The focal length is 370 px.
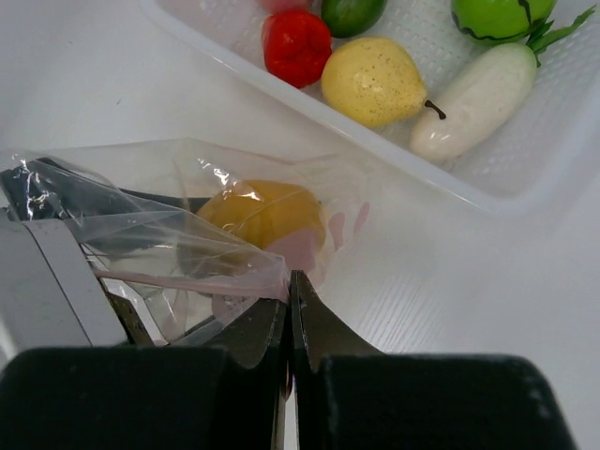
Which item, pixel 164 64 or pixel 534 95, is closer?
pixel 534 95

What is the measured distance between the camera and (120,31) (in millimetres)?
388

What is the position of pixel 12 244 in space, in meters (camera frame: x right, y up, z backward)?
(-0.066, -0.004, -0.084)

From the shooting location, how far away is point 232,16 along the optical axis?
363mm

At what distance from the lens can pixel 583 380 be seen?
342 mm

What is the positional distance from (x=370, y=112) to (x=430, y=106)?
5.4 centimetres

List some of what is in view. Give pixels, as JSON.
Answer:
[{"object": "clear tub", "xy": [526, 187]}, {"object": "stiffer pink strip", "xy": [187, 283]}, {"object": "zip-top bag", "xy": [178, 177]}]

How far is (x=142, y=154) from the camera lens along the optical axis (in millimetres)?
368

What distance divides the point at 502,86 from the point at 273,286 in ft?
0.957

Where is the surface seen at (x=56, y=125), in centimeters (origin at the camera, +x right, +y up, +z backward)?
(-25.8, 10.9, -38.5)

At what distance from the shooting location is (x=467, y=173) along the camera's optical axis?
0.352 m

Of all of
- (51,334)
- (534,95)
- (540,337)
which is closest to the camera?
(51,334)

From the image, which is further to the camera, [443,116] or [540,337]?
[540,337]

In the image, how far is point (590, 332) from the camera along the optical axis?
344 mm

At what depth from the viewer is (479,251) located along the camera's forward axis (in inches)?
13.94

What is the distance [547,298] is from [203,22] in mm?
414

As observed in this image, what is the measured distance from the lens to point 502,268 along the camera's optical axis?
0.352m
